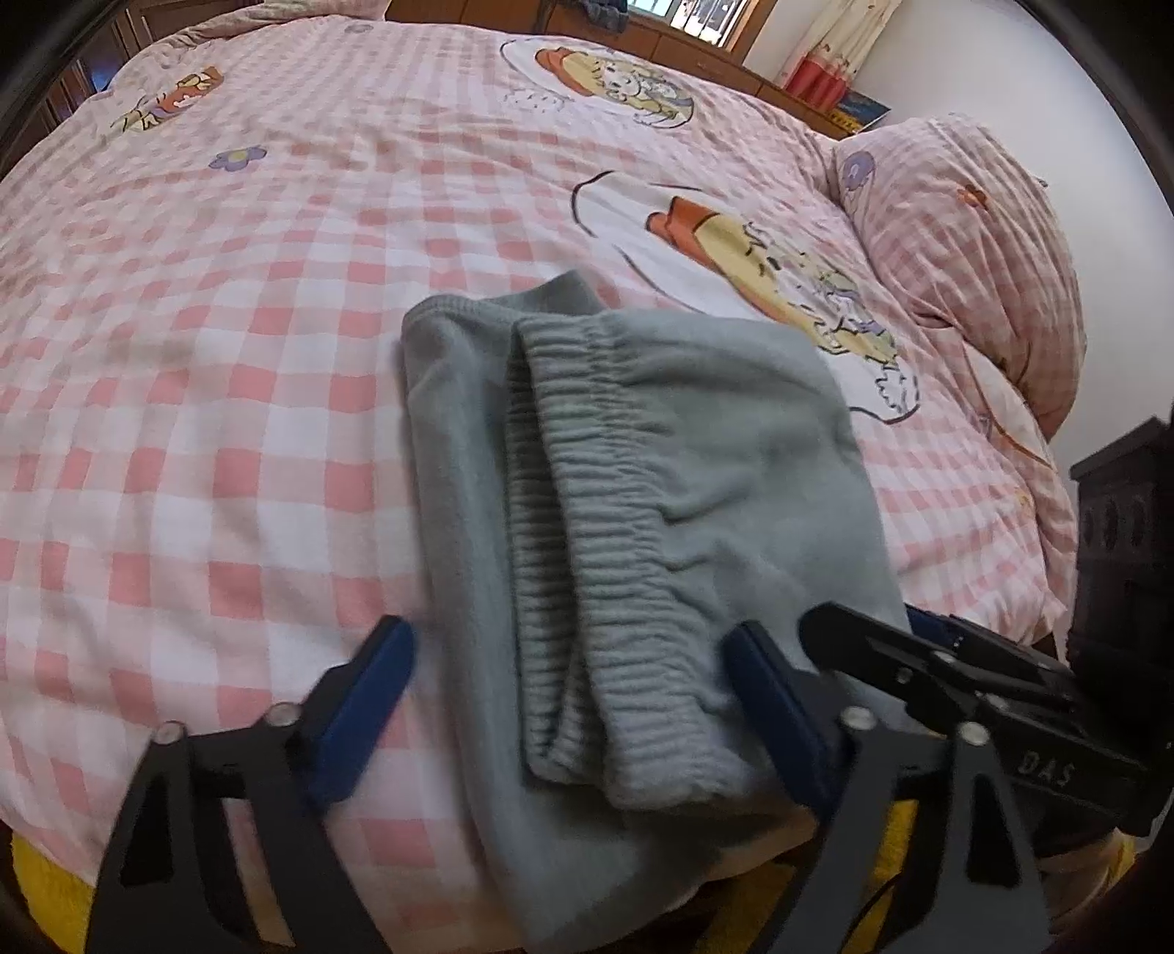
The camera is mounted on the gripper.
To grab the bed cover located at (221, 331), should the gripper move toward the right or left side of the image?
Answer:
left
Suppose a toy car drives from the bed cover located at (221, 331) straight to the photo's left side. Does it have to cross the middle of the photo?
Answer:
no
